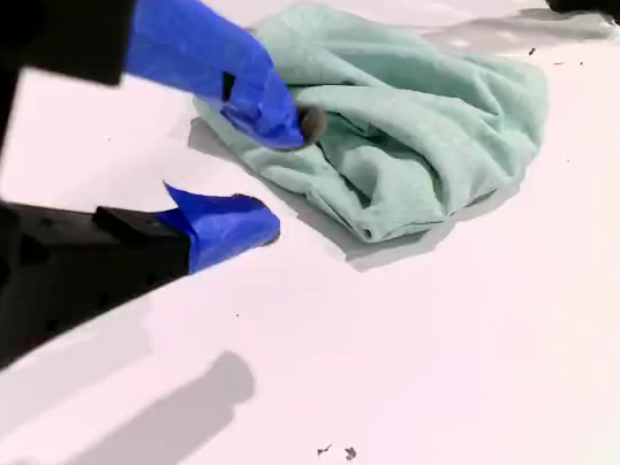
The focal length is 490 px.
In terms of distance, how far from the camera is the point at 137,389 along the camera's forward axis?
13.7 cm

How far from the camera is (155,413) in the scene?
132 mm

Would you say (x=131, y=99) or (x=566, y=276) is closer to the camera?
(x=566, y=276)

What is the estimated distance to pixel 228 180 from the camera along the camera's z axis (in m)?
0.206

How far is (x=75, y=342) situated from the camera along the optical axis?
0.483 ft

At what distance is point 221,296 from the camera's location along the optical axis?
0.162 metres

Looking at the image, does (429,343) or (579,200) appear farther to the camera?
(579,200)

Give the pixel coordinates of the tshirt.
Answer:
(409, 130)

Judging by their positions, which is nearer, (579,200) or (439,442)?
(439,442)

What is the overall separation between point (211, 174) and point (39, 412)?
0.113 meters

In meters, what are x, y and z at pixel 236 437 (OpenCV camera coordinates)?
(-0.019, 0.058, 0.128)

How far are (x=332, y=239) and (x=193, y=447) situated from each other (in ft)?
0.290

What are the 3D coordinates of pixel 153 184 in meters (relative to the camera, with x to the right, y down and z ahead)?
(-0.063, -0.021, 0.202)

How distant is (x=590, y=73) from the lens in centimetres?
30.0

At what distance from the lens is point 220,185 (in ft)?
0.667

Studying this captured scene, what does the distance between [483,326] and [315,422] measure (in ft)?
0.209

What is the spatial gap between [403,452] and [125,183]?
0.148m

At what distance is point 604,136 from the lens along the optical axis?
247 mm
